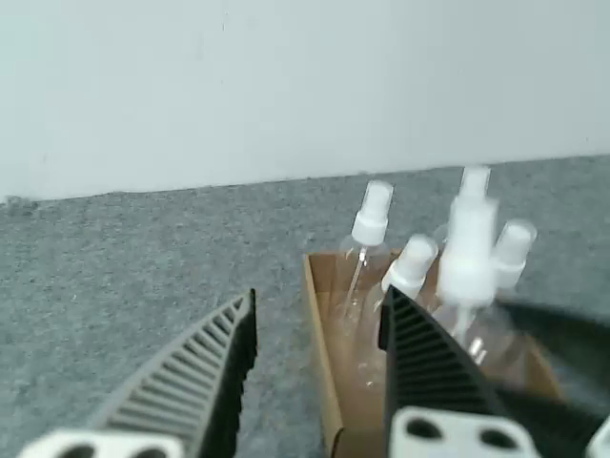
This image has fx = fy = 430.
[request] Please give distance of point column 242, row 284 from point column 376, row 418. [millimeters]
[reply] approx. 179 mm
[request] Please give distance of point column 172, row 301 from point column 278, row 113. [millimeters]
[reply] approx. 257 mm
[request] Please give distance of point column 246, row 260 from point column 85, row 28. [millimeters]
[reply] approx. 280 mm
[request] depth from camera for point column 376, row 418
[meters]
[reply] approx. 0.331 m
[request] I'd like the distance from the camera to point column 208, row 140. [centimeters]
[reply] approx. 52.8 cm
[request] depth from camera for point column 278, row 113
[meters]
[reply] approx. 0.525 m
